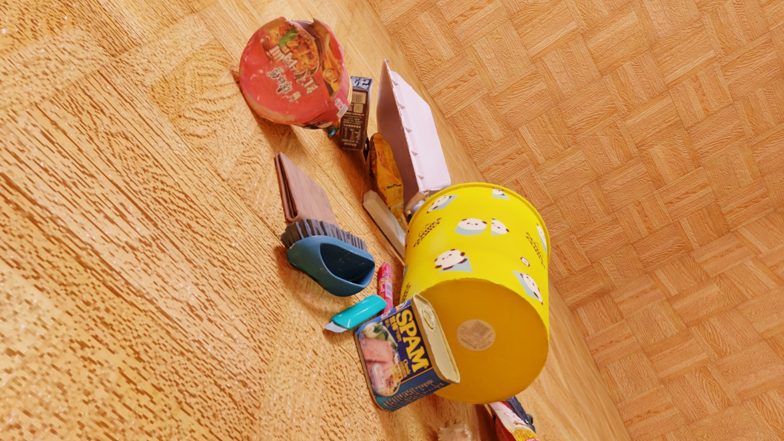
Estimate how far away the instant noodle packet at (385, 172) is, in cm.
97.2
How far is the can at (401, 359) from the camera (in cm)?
60.8
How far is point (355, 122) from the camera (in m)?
0.953
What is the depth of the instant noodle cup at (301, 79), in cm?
74.4
